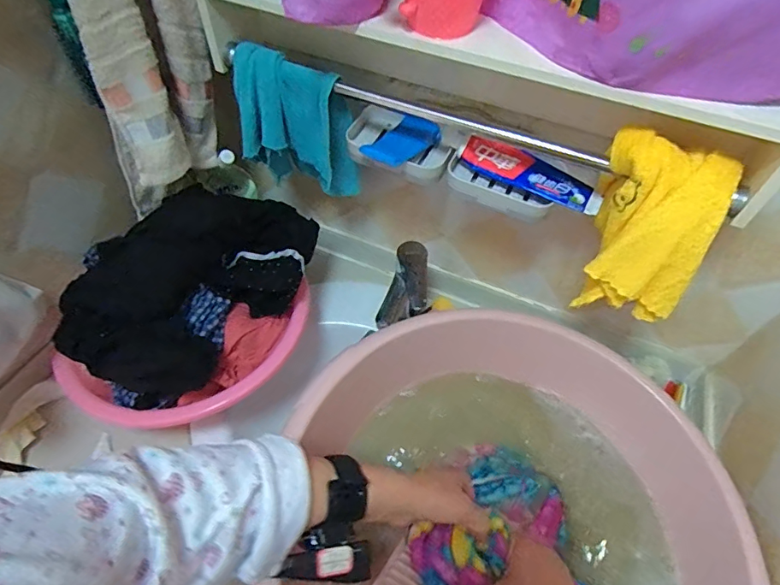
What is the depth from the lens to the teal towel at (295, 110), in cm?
61.2
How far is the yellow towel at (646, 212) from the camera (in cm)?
46.5
